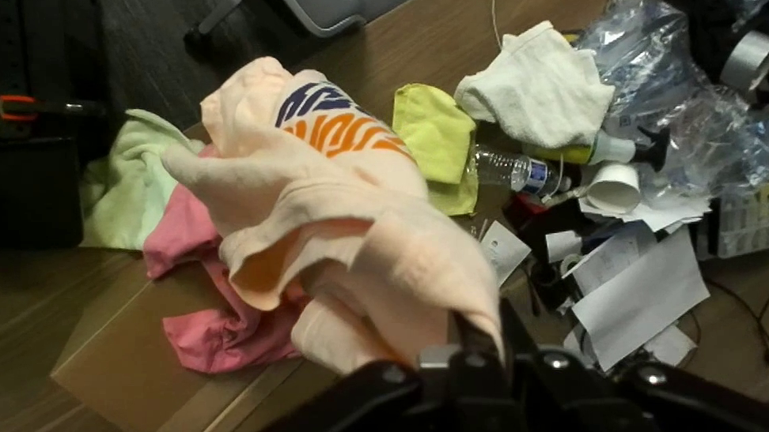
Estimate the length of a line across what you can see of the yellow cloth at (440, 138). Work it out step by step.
Actual span ≈ 24.2 cm
Edges: (411, 83), (475, 204)
Apparent span = √((475 − 411)² + (204 − 83)²) = 137 px
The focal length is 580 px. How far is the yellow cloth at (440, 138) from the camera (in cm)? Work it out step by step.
Distance from the camera = focal length × actual span ÷ apparent span = 580 × 24.2 ÷ 137 = 102.5 cm
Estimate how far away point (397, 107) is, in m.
0.976
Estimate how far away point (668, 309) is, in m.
1.220
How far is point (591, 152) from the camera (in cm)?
101.3
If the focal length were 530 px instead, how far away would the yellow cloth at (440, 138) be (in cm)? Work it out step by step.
Distance from the camera = focal length × actual span ÷ apparent span = 530 × 24.2 ÷ 137 = 93.6 cm
